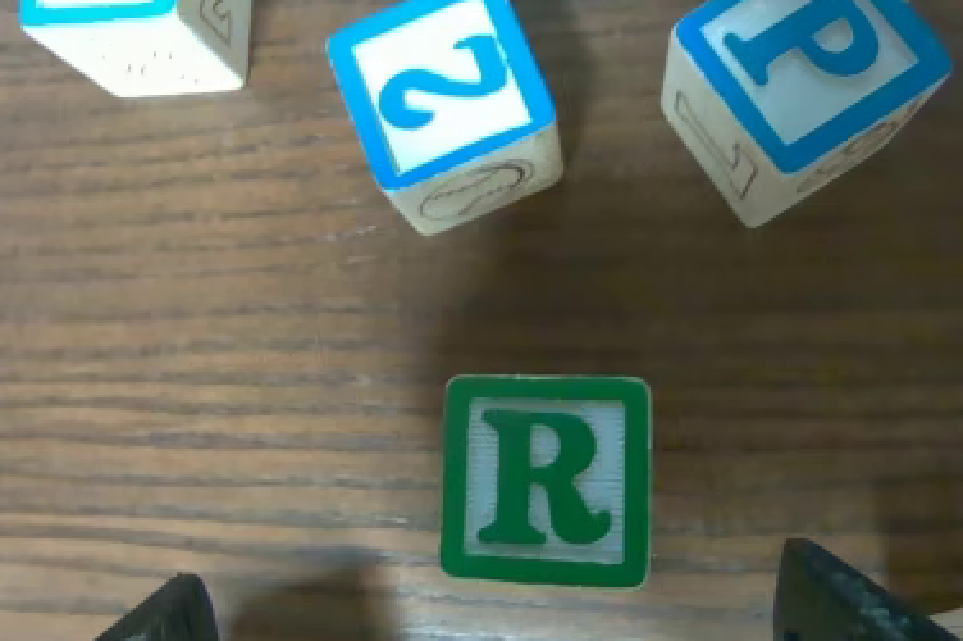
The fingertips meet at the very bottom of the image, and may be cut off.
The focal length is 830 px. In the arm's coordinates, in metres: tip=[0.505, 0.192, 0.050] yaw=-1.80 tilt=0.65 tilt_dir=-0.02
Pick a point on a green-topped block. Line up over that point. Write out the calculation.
Green-topped block: pixel (544, 434)
Going straight down, the gripper lands at: (518, 588)
Error right in the image ≈ 0.007 m
Error up in the image ≈ 0.024 m
Image right, in the arm's axes = (cos(yaw), sin(yaw)) = (cos(-1.80), sin(-1.80)) = (-0.227, -0.974)
Image up, in the arm's axes = (-sin(yaw), cos(yaw)) = (0.974, -0.227)
Move = error right × image right + error up × image up = 0.007 × (-0.227, -0.974) + 0.024 × (0.974, -0.227) = (0.022, -0.012) m
New position = tip + move = (0.505, 0.192) + (0.022, -0.012) = (0.527, 0.180) m
Distance to move = √(0.022² + (-0.012)²) = 0.025 m
Lined up before the move (within 0.02 m)? 0.025 ≥ 0.02, so no
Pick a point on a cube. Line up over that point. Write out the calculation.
Cube: pixel (446, 101)
Going straight down, the gripper lands at: (518, 588)
Error right in the image ≈ -0.008 m
Error up in the image ≈ 0.076 m
Image right, in the arm's axes = (cos(yaw), sin(yaw)) = (cos(-1.80), sin(-1.80)) = (-0.227, -0.974)
Image up, in the arm's axes = (-sin(yaw), cos(yaw)) = (0.974, -0.227)
Move = error right × image right + error up × image up = -0.008 × (-0.227, -0.974) + 0.076 × (0.974, -0.227) = (0.076, -0.009) m
New position = tip + move = (0.505, 0.192) + (0.076, -0.009) = (0.581, 0.183) m
Distance to move = √(0.076² + (-0.009)²) = 0.077 m
Lined up before the move (within 0.02 m)? 0.077 ≥ 0.02, so no
